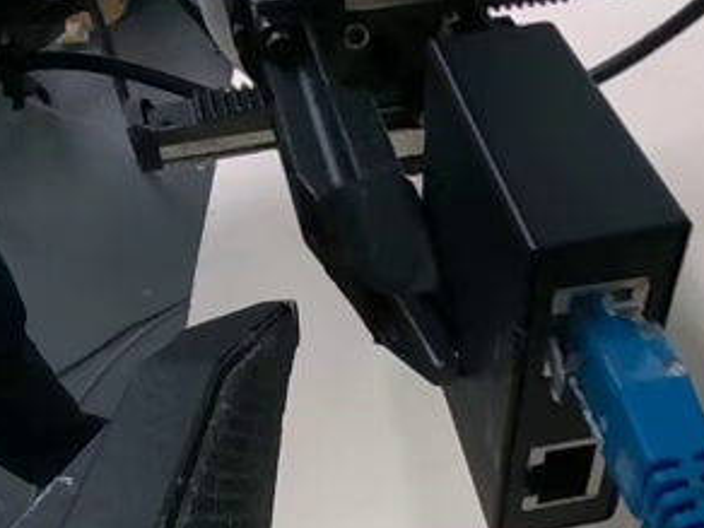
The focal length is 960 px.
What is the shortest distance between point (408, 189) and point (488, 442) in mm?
38

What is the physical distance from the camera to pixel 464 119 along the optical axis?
0.124m

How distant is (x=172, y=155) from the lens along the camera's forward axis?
0.626 feet

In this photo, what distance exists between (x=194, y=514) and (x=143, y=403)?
0.039ft

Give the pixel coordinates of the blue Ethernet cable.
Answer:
(693,500)

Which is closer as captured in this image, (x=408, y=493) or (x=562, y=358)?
(x=562, y=358)

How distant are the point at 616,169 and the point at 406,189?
0.036 m

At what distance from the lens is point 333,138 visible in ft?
0.477

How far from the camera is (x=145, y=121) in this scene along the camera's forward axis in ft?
0.614

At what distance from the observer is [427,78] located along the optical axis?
134mm

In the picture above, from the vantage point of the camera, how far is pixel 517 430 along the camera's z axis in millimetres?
125

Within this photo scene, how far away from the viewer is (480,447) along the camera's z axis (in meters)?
0.136

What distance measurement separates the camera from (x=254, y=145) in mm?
193

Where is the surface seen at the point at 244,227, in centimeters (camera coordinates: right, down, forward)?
(-3.9, -1.3, 35.5)

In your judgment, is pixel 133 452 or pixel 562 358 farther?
pixel 562 358

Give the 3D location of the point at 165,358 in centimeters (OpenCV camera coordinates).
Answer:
(-1.6, 0.8, 8.5)

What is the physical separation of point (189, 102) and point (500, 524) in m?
0.103
